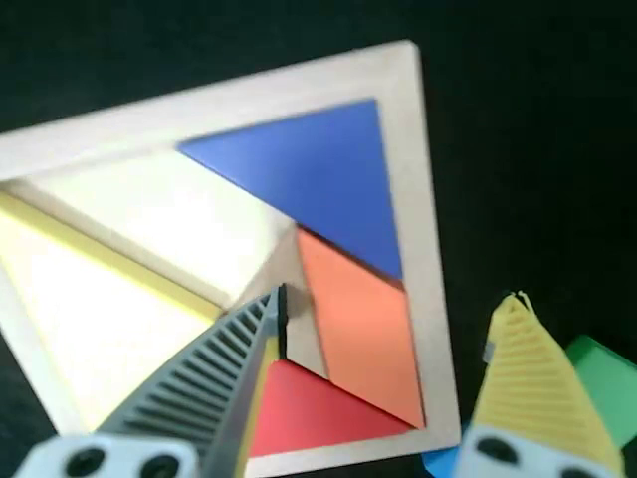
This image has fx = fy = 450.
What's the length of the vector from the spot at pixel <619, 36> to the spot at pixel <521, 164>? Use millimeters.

About 35 millimeters.

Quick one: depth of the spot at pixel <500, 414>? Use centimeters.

About 8.4 centimeters.

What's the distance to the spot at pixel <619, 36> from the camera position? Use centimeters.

About 10.2 centimeters.

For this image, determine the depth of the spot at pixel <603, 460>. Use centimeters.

About 7.1 centimeters.

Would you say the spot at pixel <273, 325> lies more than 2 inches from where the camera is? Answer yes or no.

Yes.

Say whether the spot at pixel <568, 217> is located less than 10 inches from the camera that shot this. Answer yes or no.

Yes.

